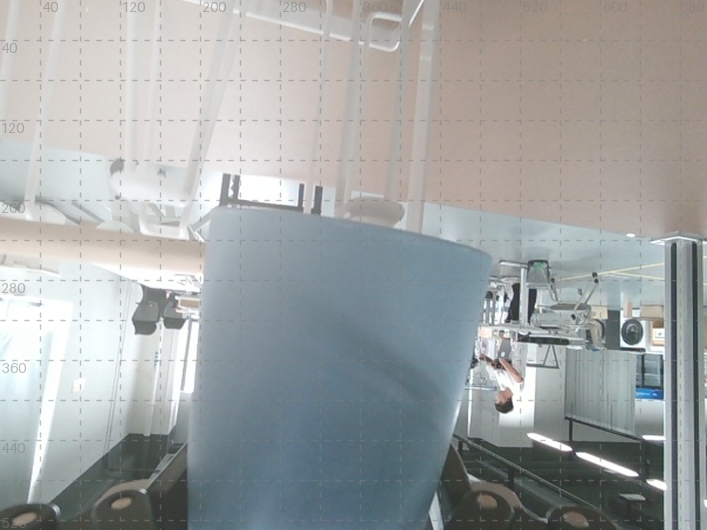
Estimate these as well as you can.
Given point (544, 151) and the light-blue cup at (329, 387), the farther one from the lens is point (544, 151).
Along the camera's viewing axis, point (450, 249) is 3.8 in out.
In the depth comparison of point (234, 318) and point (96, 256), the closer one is point (234, 318).
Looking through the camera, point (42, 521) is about 3.9 in away.
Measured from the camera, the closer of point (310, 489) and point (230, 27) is point (310, 489).
